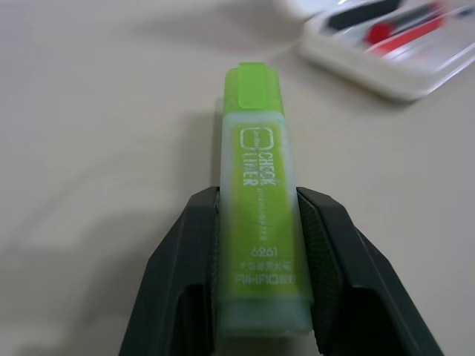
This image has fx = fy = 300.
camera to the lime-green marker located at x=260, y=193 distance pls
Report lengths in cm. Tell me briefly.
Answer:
The lime-green marker located at x=260, y=193 lies at roughly 9.1 centimetres from the camera.
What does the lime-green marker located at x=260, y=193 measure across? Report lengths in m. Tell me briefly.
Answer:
Measured across, the lime-green marker located at x=260, y=193 comes to 0.024 metres.
